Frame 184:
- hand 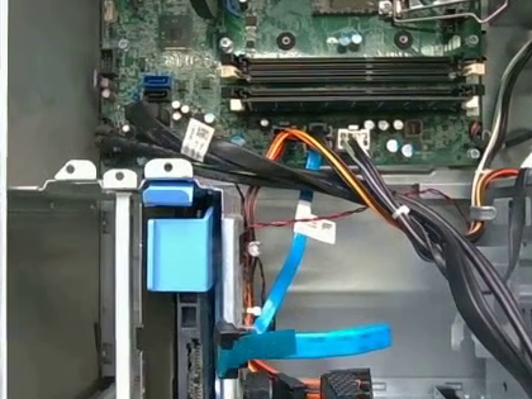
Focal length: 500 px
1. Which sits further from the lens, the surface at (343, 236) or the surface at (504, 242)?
The more distant is the surface at (343, 236).
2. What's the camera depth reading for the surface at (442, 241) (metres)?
0.254 m or so.
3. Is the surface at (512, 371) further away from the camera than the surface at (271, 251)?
no
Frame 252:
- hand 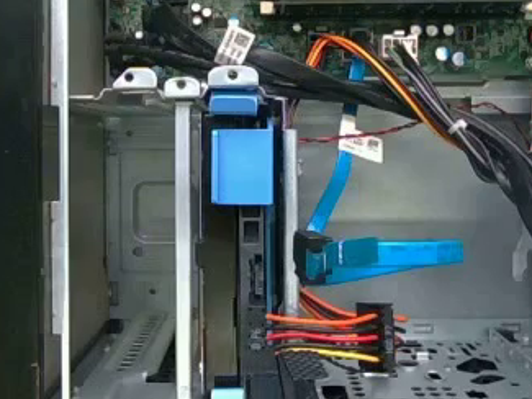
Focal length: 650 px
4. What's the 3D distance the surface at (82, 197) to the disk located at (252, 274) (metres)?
Somewhere around 0.131 m.
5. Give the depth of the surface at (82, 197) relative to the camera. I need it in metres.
0.328 m, roughly.
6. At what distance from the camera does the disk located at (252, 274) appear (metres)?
Looks like 0.234 m.
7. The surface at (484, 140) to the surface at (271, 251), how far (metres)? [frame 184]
Roughly 0.153 m.
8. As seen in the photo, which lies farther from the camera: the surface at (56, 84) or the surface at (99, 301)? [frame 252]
The surface at (99, 301), by depth.
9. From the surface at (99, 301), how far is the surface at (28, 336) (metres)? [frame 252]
Roughly 0.139 m in a straight line.
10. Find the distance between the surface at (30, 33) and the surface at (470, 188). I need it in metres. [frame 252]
About 0.272 m, straight-line.
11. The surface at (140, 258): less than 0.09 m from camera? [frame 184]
no
